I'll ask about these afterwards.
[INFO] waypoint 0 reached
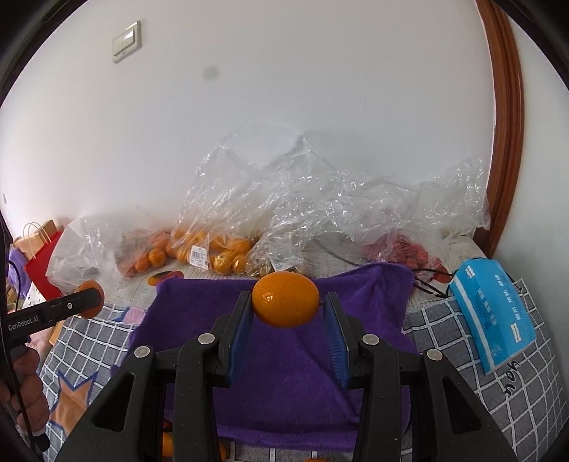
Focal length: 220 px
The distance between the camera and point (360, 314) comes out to 26.3 centimeters.
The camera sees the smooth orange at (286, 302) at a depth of 10.3 centimeters.
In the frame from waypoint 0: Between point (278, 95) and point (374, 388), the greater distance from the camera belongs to point (278, 95).
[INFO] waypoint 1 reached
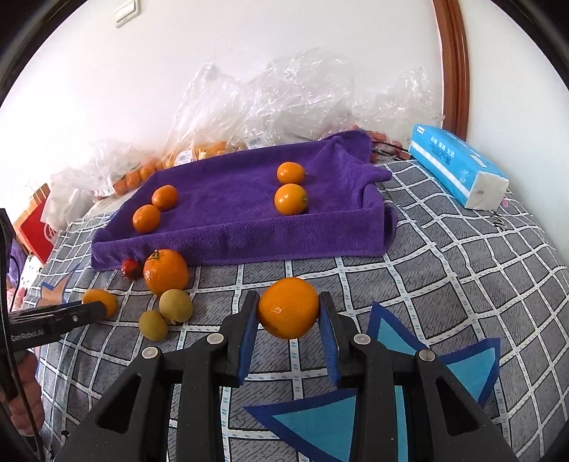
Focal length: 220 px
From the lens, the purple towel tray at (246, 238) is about 17.8 centimeters away.
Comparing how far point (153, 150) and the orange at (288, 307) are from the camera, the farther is point (153, 150).
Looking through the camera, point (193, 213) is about 26.5 centimeters away.
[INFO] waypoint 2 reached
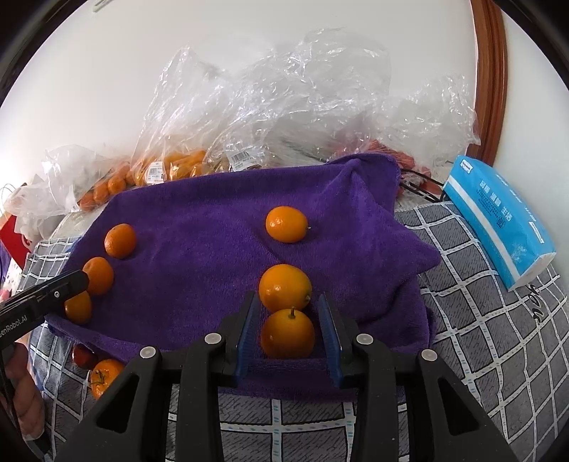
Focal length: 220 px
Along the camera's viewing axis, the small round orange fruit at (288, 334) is 10.8 centimeters out.
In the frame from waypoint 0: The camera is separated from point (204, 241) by 37.9 centimeters.
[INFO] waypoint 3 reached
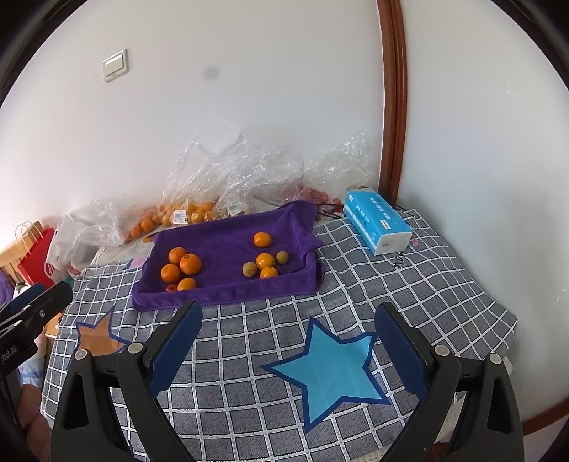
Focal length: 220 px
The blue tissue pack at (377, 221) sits 39.8 centimeters from the camera.
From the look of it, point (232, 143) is 55.1 centimeters from the camera.
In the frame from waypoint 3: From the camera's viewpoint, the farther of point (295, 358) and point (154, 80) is point (154, 80).
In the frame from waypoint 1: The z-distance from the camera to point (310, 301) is 10.2 centimeters.
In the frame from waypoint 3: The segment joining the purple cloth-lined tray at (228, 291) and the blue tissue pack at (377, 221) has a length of 30.1 centimeters.
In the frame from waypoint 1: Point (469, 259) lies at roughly 14.6 centimeters from the camera.
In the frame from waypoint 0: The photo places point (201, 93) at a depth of 31.0 centimeters.
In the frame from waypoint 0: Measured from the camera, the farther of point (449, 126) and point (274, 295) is point (449, 126).
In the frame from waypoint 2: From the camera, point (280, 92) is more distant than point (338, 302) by 6.6 centimeters.
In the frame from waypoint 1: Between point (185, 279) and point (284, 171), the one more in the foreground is point (185, 279).
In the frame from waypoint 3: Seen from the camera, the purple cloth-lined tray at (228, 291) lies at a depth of 34.1 centimeters.
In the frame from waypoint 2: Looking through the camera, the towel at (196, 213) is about 24.1 centimeters away.
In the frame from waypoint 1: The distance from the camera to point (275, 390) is 10.7 centimeters.
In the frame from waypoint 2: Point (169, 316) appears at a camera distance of 14.8 centimeters.
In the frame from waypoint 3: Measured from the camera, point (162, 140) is 50.0 centimeters away.
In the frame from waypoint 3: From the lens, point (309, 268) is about 36.2 centimeters away.
